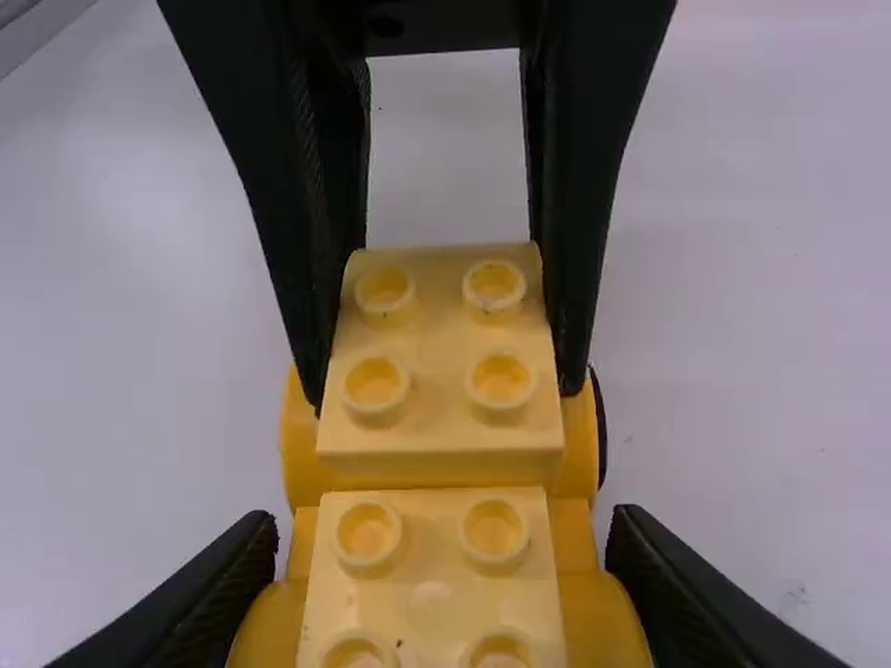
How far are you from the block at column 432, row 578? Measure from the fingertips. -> 26 mm
